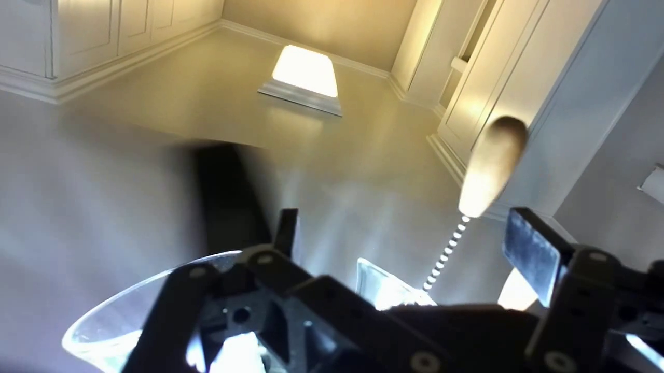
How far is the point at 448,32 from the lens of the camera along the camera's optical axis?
3.316 m

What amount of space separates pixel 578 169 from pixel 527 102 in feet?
1.284

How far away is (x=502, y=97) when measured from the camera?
193.4 centimetres

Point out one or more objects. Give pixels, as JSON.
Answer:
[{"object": "beaded chain", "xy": [449, 250]}]

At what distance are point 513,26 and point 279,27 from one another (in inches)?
100.51

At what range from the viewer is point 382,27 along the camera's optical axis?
3.947 metres

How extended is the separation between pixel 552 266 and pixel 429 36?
11.673ft

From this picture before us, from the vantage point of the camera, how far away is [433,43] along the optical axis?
336.1 cm

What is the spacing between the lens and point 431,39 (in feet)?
10.960

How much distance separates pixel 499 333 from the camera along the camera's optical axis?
89mm

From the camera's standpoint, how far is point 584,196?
1.717 m

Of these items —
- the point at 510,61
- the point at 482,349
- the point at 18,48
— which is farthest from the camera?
the point at 510,61

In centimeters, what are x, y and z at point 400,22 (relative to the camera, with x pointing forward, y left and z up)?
(392.8, -68.3, 170.8)

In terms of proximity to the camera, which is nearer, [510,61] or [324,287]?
[324,287]

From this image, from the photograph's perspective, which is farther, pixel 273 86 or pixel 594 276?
pixel 273 86

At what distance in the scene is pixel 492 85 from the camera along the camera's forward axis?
2.076m

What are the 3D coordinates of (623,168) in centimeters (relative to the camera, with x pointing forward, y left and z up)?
(155.9, -118.6, 8.1)
